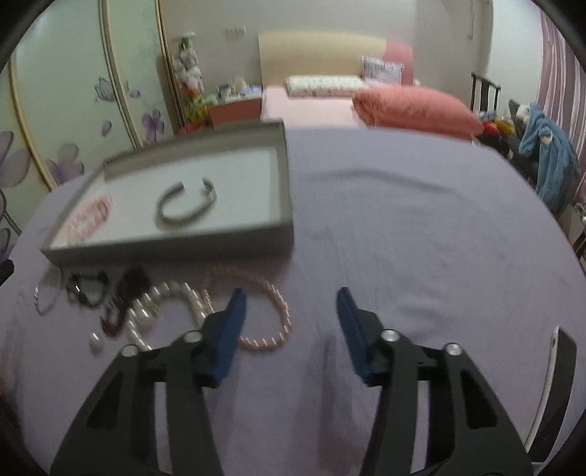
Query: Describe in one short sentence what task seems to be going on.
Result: The gripper seems to be sorting bracelets and other small accessories into a tray.
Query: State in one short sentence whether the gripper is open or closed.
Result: The gripper is open, with a gap between its two dark fingers.
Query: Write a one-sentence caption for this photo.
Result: A gripper reaches over a table with beaded bracelets beside a tray in a bedroom.
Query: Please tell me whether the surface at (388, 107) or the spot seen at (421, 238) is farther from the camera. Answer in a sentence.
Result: Out of the surface at (388, 107) and the spot seen at (421, 238), the one further from the camera is the surface at (388, 107).
